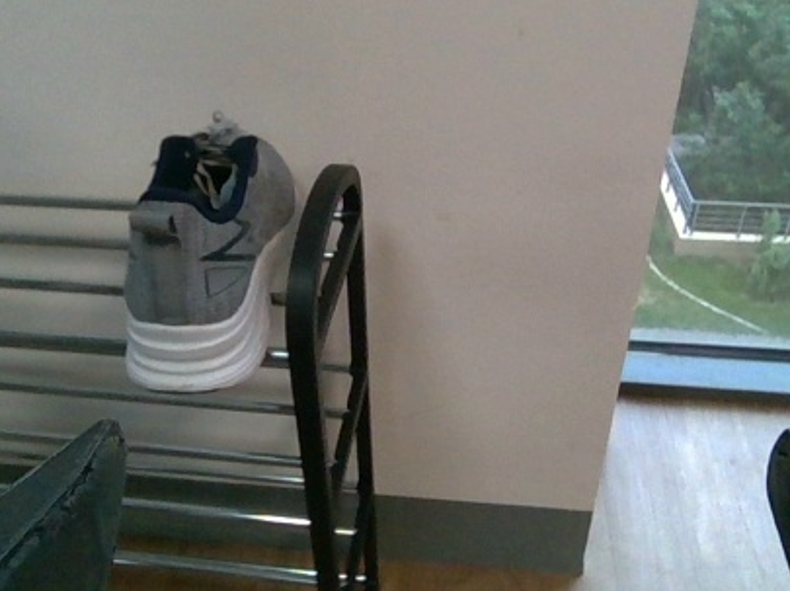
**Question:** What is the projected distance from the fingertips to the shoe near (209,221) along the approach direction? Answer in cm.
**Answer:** 34.6 centimetres ahead.

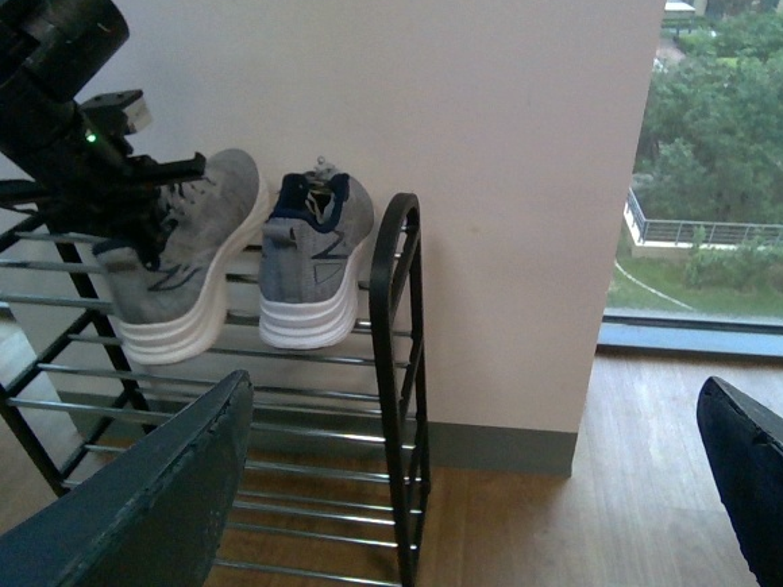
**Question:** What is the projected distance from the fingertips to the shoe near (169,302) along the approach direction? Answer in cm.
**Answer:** 27.3 centimetres ahead.

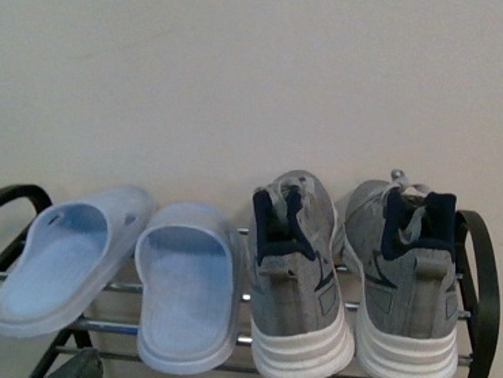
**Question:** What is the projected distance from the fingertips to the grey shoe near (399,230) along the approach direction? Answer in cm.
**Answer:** 27.7 centimetres ahead.

